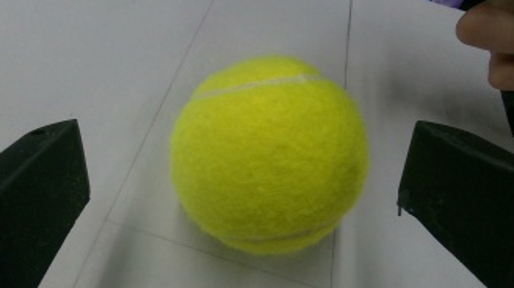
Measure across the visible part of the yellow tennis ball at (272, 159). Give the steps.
True span ~ 5.9 cm
Opposite edges: (191, 98), (345, 214)
Apparent span = sqrt((345 - 191)**2 + (214 - 98)**2) = 193 px
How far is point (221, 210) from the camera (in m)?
0.097
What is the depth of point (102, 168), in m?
0.144
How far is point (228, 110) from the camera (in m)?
0.094
